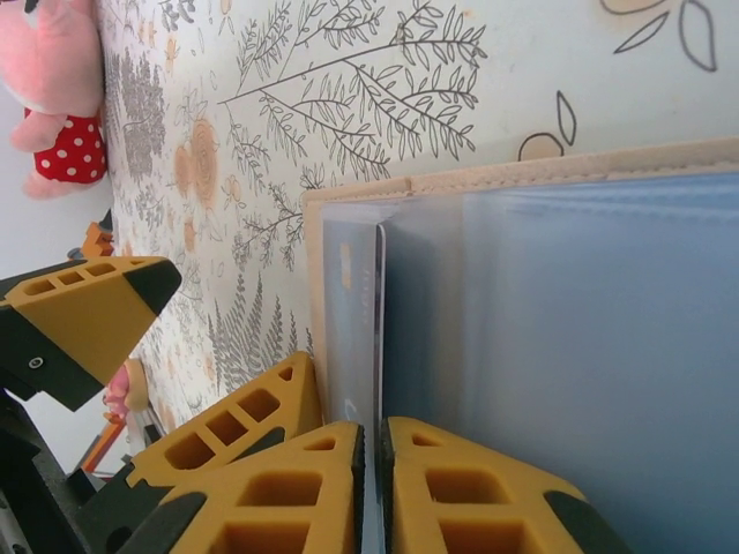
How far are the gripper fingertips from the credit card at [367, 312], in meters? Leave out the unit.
0.037
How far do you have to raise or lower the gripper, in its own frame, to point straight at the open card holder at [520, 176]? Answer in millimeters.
51 up
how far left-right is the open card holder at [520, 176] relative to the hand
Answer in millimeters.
28 to the right
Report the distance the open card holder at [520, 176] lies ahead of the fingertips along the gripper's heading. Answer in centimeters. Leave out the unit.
1.6
